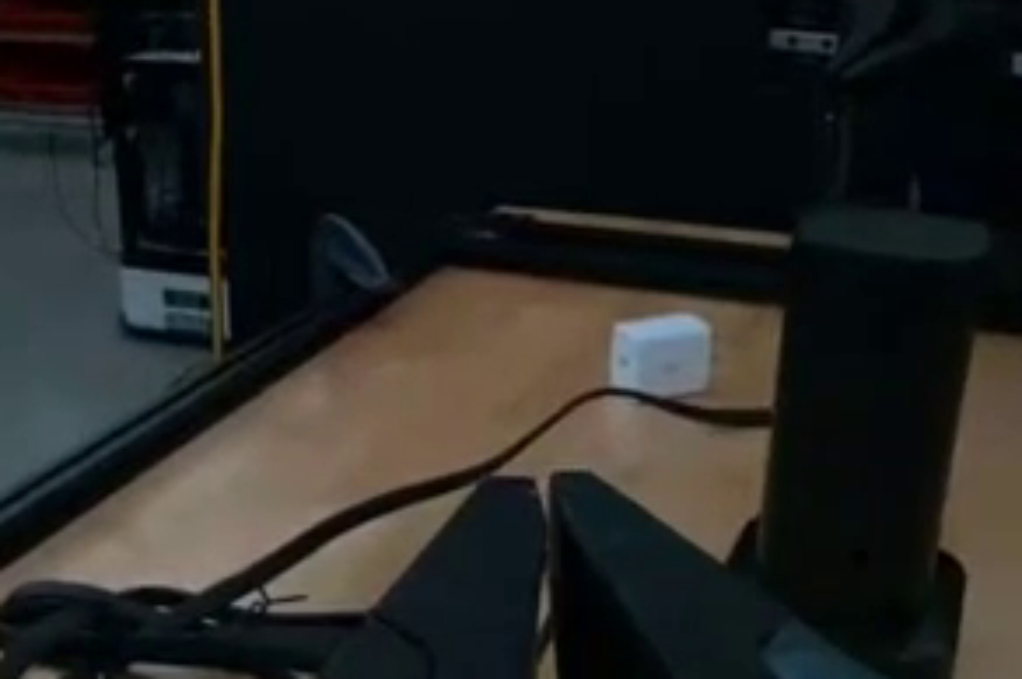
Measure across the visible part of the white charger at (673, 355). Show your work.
Real span: about 5.3 cm
Edges: (610, 355), (708, 355)
Span in the image = 708 - 610 = 98 px
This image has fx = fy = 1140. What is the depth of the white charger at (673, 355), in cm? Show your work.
Distance from the camera = focal length * real span / span in the image = 1140 * 5.3 / 98 = 61.7 cm
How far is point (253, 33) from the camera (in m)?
1.57
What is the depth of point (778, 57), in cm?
60.4
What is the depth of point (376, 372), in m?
0.65
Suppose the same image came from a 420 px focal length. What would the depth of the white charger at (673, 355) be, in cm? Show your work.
Distance from the camera = focal length * real span / span in the image = 420 * 5.3 / 98 = 22.7 cm
